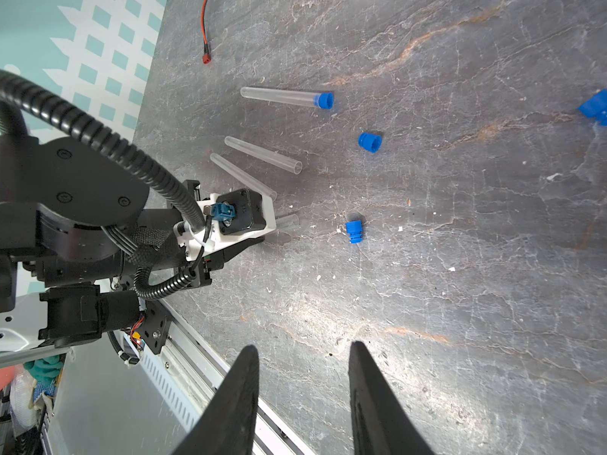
Where do I need to move, side to side and up and down, to be pointing at the blue stopper at x=600, y=108 (centimetres)? Return JSON. Positive means right and up.
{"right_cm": 20, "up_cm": 7}

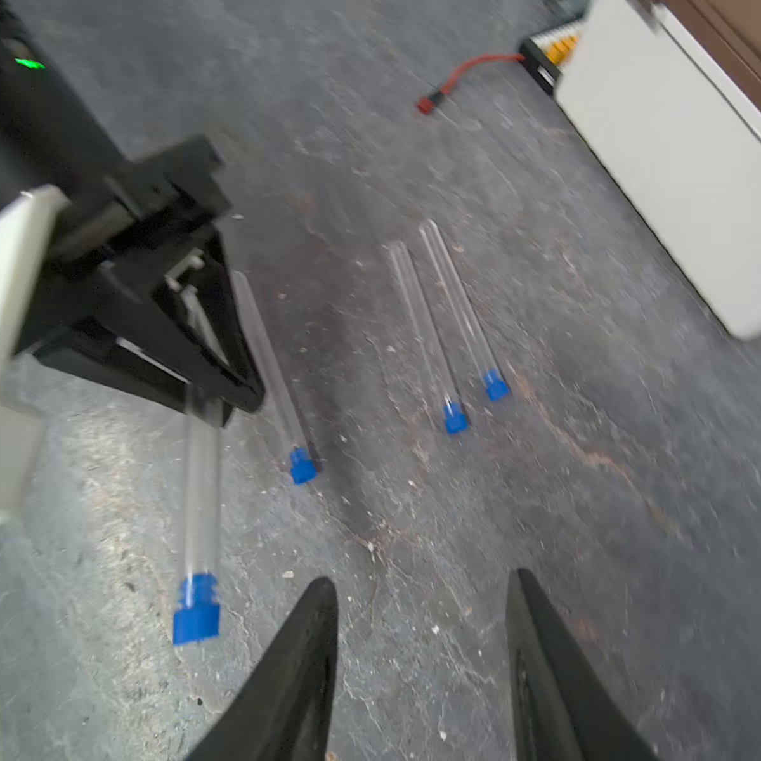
Where do I need to move, side to side and up and down, to be pointing at the blue stopper at x=196, y=619 (centimetres)? Return JSON. Count right and up as positive.
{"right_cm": -8, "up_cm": -5}

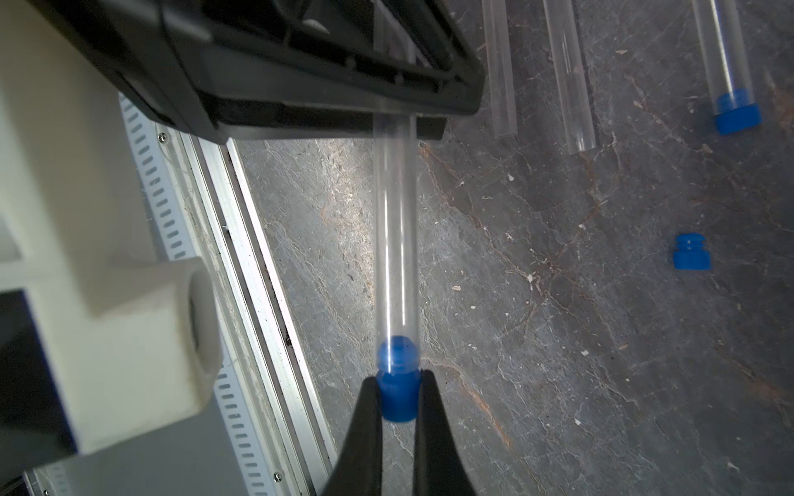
Where do I need to move, side to side and up and down, to be pointing at the blue stopper at x=690, y=259 (centimetres)? Return JSON. Positive means right and up.
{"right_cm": 18, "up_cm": 0}

